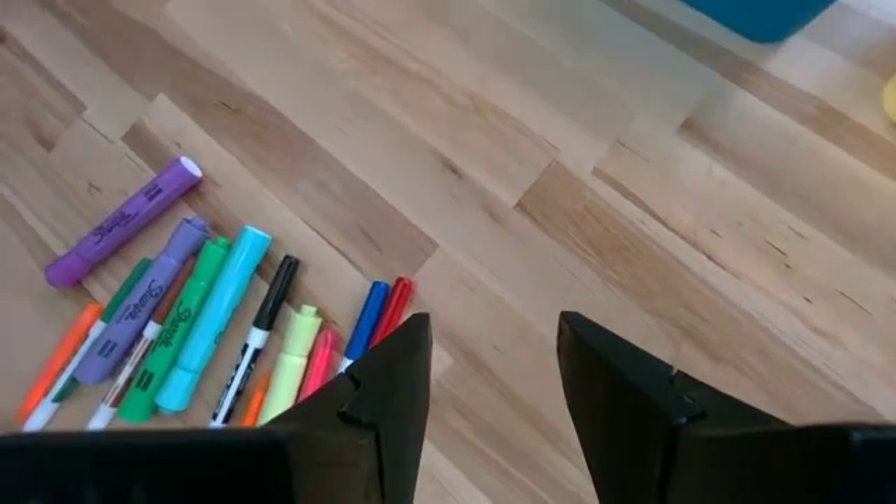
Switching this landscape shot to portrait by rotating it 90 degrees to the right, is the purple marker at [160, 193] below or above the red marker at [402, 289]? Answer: above
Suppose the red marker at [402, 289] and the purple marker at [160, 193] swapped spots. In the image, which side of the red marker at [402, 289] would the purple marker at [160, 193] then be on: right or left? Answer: right
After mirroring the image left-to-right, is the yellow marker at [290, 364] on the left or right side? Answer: right
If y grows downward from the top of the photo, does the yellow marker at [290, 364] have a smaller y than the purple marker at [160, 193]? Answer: no
